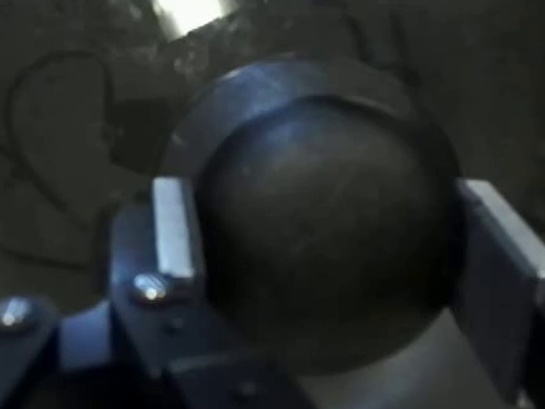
The depth of the surface at <268, 327> is 15.4 centimeters.
In camera coordinates, the surface at <249, 320> has a depth of 15.4 centimeters.
The range from the camera to the surface at <369, 236> is 15.4 centimeters.
Judging by eye, the surface at <126, 92> is 18.5 centimeters from the camera.
In this photo, of the surface at <149, 207> and the surface at <106, 168>, the one closer to the camera is the surface at <149, 207>.
The depth of the surface at <404, 157> is 15.5 centimeters.
